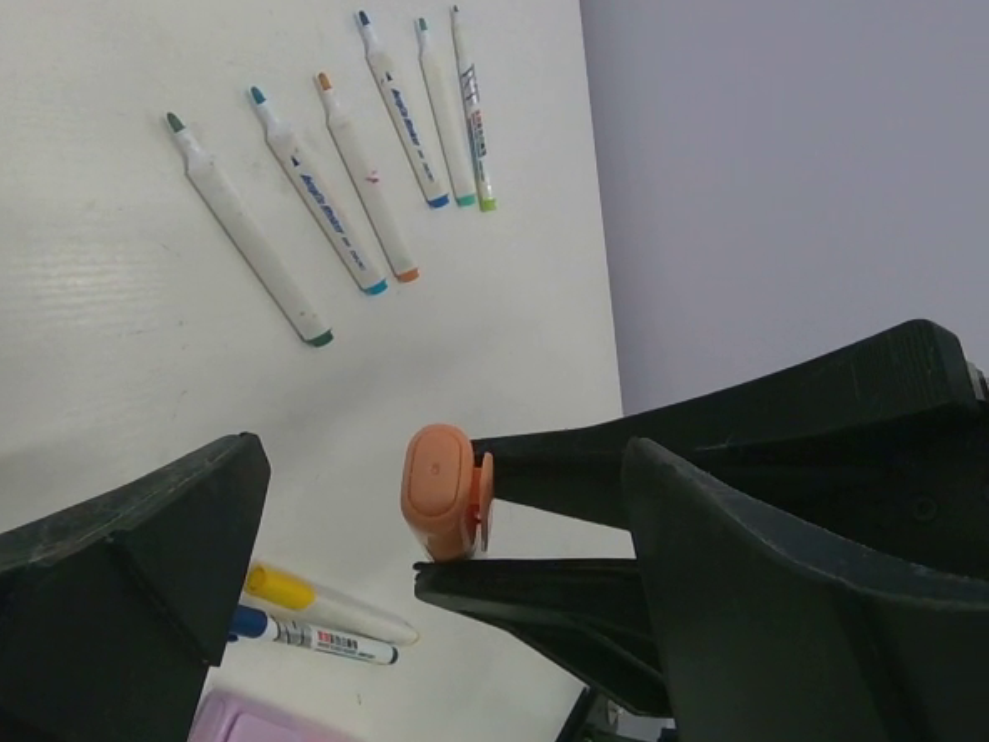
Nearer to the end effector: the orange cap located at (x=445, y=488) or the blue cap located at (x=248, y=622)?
orange cap
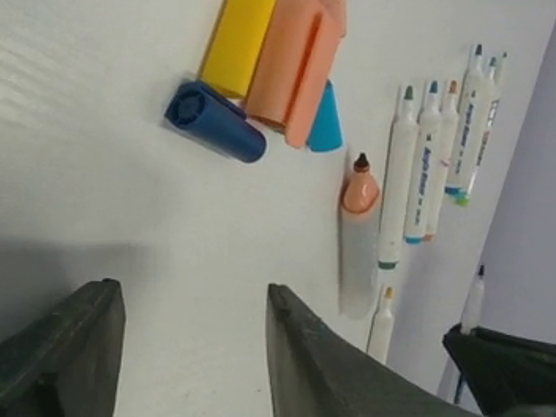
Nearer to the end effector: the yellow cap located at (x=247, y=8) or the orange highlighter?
yellow cap
